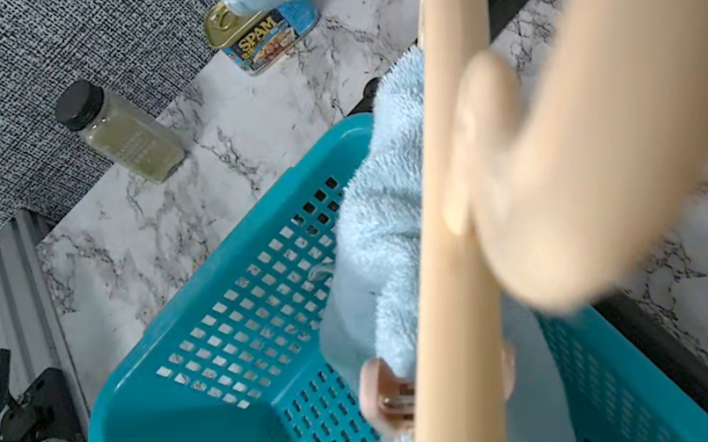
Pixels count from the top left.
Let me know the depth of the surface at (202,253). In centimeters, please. 57.3
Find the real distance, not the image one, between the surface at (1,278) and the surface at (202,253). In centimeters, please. 27.4
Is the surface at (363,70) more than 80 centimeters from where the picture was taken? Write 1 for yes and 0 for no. 0
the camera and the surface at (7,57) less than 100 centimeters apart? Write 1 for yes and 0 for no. 1
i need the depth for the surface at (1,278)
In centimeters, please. 71.2
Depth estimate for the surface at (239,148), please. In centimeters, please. 59.9
